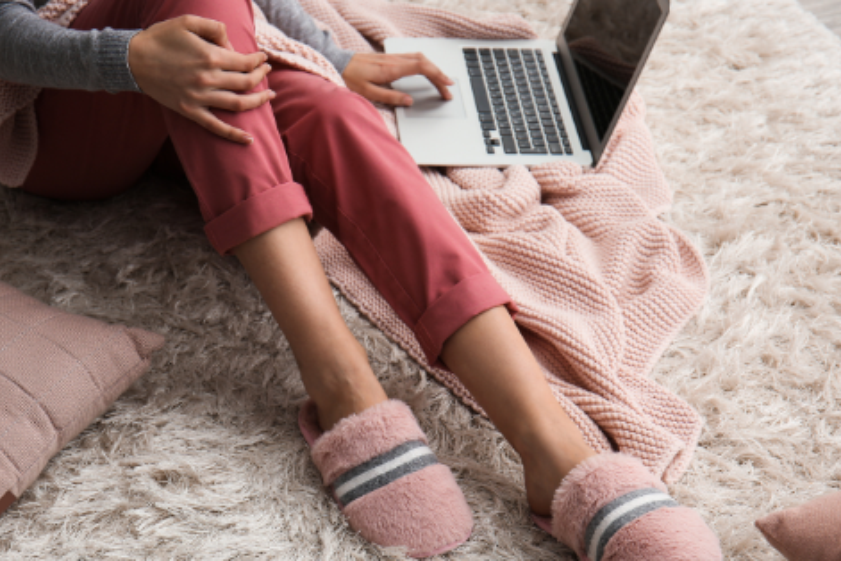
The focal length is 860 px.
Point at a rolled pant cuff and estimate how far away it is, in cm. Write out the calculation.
Pixel: (258, 217)
Endpoints: (208, 240), (306, 195)
Span in the image = √((306 - 208)² + (240 - 195)²) = 108 px
Real span ≈ 12.8 cm
Distance from the camera = focal length × real span / span in the image = 860 × 12.8 / 108 = 101.9 cm
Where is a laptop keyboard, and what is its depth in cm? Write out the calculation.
Pixel: (516, 100)
Endpoints: (484, 49), (547, 152)
Span in the image = √((547 - 484)² + (152 - 49)²) = 121 px
Real span ≈ 20.3 cm
Distance from the camera = focal length × real span / span in the image = 860 × 20.3 / 121 = 144.3 cm
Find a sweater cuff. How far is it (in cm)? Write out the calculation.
Pixel: (116, 59)
Endpoints: (115, 29), (116, 92)
Span in the image = √((116 - 115)² + (92 - 29)²) = 63 px
Real span ≈ 7.4 cm
Distance from the camera = focal length × real span / span in the image = 860 × 7.4 / 63 = 101.0 cm
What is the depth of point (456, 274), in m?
1.036
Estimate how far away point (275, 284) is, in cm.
103.0
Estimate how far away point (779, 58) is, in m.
1.819
